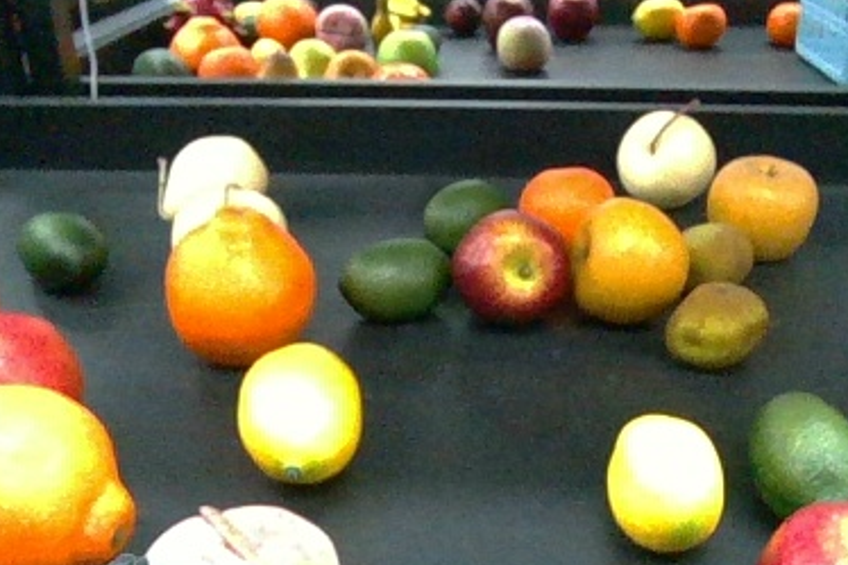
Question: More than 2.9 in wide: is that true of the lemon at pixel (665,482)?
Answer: No.

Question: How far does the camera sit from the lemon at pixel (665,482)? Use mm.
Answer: I'd estimate 424 mm.

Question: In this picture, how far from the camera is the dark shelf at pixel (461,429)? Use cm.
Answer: That's 54.7 cm.

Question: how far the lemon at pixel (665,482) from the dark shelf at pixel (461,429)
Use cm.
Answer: I get 15.7 cm.

